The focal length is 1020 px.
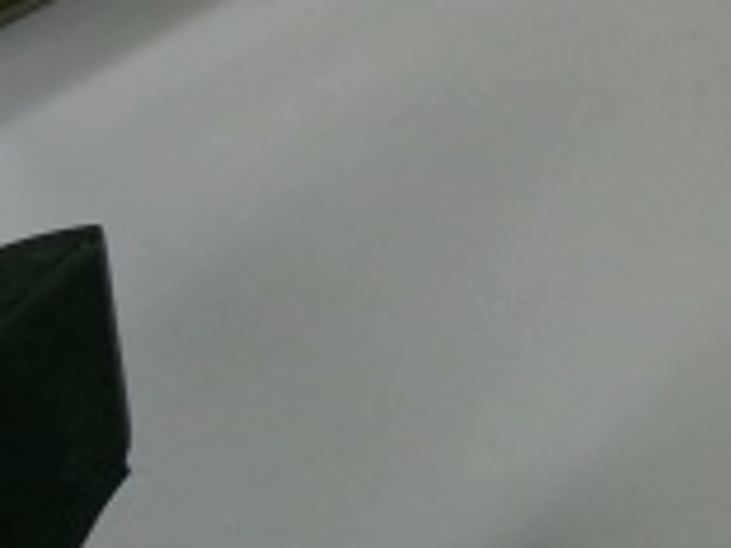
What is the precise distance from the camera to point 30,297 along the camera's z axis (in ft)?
0.266

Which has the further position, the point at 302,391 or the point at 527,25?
the point at 527,25

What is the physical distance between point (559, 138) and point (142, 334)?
0.087 metres

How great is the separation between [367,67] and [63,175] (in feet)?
0.210

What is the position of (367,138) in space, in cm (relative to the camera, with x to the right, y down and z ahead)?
(0.1, -2.7, 20.5)

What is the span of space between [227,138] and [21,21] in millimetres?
62

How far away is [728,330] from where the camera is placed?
0.171 meters

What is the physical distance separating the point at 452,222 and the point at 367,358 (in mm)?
32

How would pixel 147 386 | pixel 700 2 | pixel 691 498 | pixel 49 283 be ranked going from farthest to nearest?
pixel 700 2 > pixel 147 386 > pixel 691 498 > pixel 49 283

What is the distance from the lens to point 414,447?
0.550 ft

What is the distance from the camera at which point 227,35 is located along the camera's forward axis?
0.226m

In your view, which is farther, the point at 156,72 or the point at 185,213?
the point at 156,72

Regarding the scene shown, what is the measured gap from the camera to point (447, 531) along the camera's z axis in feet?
0.523

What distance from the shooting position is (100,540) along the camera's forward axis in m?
0.166

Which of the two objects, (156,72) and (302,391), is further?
(156,72)

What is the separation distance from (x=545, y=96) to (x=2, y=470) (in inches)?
5.93

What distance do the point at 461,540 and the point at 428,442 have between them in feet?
0.056

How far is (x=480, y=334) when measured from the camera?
0.582ft

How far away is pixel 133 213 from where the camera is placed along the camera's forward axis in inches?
7.93

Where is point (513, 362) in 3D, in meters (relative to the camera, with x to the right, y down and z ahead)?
(0.026, 0.015, 0.174)

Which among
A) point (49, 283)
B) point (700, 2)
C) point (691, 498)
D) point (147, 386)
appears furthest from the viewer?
point (700, 2)

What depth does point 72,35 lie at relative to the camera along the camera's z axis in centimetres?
23.1

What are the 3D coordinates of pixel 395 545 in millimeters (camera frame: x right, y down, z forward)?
(5, 41, 159)
